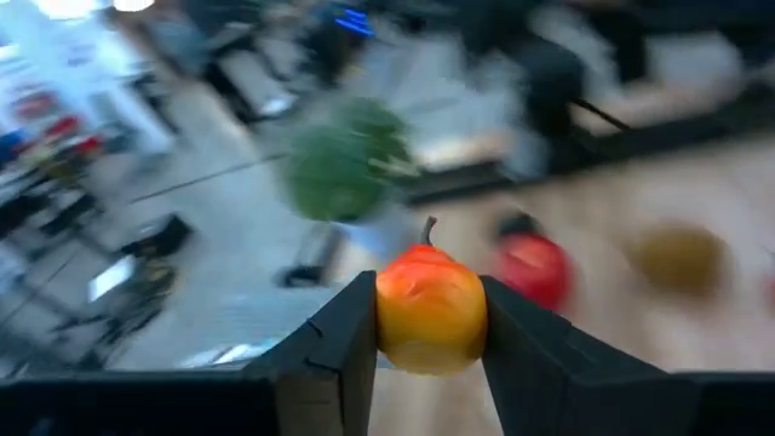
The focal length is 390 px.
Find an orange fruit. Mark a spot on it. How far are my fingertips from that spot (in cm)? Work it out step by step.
Where the fingertips would meet: at (427, 290), depth ≈ 11.0 cm
Orange fruit: at (431, 307), depth ≈ 8.7 cm
Ahead = object depth − fingertip depth = 8.7 − 11.0 = -2.3 cm
Right of the fingertips ≈ -0.1 cm
Down from the fingertips ≈ 0.0 cm
Distance = √(ahead² + right² + down²) = √((-2.3)² + (-0.1)² + 0.0²) = 2.3 cm
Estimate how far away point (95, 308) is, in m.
2.71
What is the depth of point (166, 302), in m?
2.65
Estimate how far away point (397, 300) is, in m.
0.09
